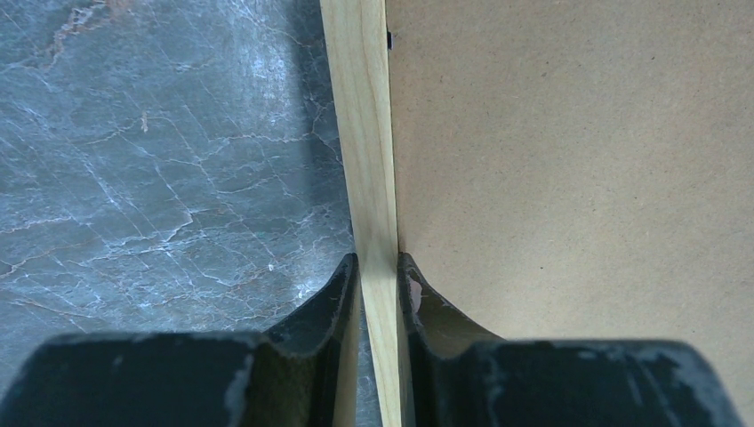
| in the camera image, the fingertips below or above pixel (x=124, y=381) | above |
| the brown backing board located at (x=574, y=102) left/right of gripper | right |
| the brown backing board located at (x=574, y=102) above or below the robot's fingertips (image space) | above |
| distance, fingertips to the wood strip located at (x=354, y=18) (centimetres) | 9 |
